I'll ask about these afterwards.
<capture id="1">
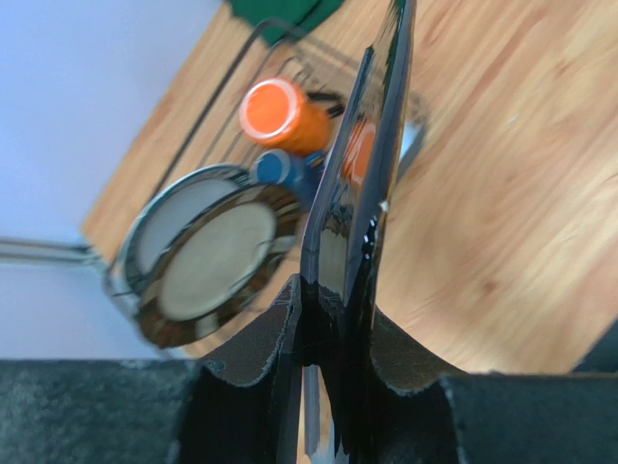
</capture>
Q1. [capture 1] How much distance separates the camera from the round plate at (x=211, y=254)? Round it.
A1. 46 centimeters

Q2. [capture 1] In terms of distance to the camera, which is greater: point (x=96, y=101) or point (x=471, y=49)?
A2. Point (x=96, y=101)

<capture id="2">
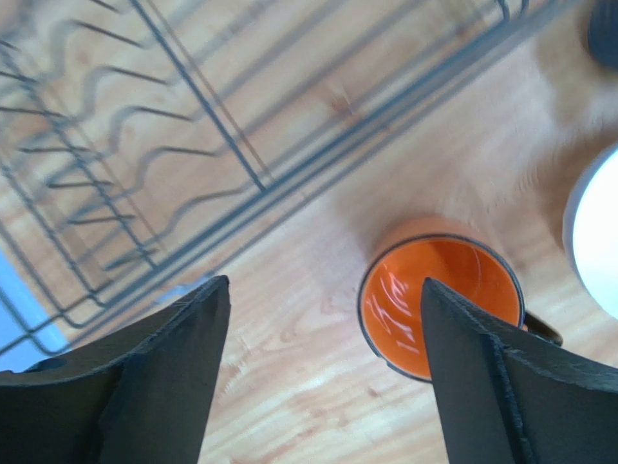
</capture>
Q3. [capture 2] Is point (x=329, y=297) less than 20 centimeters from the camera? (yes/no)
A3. No

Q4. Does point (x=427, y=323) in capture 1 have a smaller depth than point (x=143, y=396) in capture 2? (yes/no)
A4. No

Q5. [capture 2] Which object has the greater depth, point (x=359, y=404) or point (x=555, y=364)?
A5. Point (x=359, y=404)

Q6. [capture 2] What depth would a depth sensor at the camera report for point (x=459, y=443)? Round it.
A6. 10 centimeters

